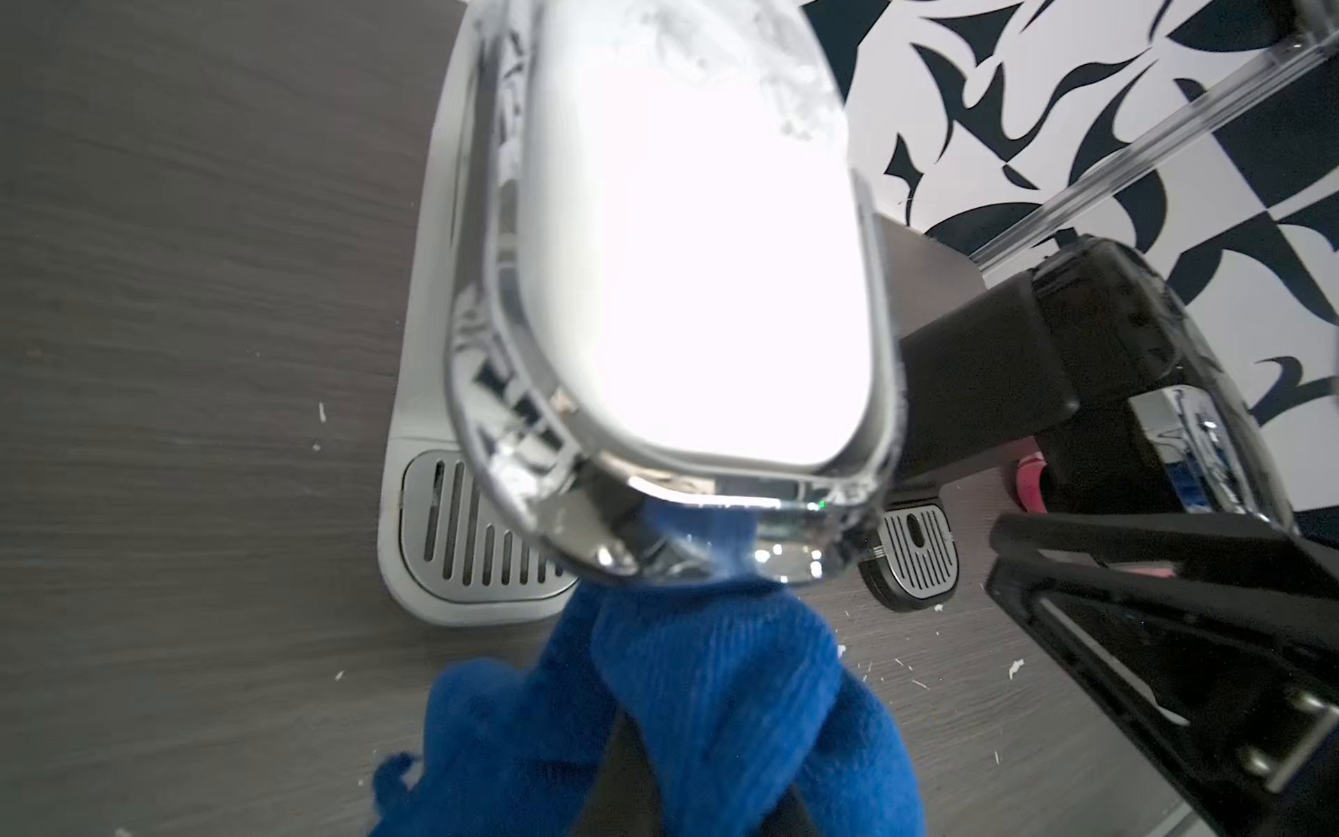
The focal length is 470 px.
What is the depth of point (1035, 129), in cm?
65.0
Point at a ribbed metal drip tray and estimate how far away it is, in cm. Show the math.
Position in the image: (471, 562)
Edge pixels: (403, 480), (516, 601)
Apparent span = √((516 − 403)² + (601 − 480)²) = 166 px
Physical span ≈ 8.0 cm
Depth = focal length × physical span / apparent span = 470 × 8.0 / 166 = 22.7 cm
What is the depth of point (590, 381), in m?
0.061
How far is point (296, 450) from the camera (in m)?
0.232
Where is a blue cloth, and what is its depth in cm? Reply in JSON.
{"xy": [816, 725], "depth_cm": 6.3}
